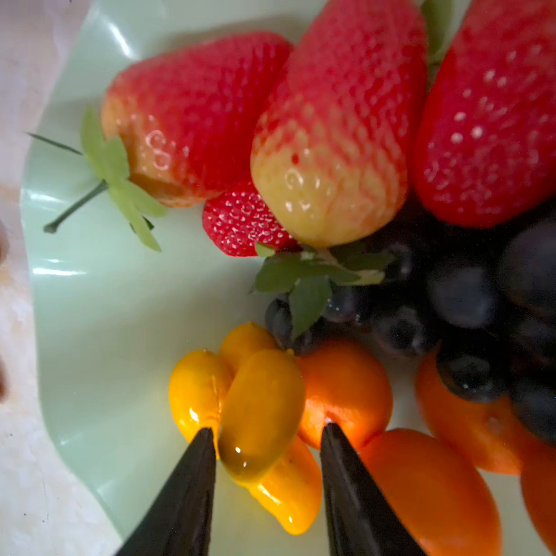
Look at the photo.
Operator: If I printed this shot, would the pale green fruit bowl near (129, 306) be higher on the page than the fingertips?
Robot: Yes.
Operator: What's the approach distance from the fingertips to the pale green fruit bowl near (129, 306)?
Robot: 39 mm.
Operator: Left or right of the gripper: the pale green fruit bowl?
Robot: Left.
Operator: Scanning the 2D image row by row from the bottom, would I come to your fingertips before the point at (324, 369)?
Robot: Yes.
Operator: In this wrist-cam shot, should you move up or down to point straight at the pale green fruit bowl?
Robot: Up.
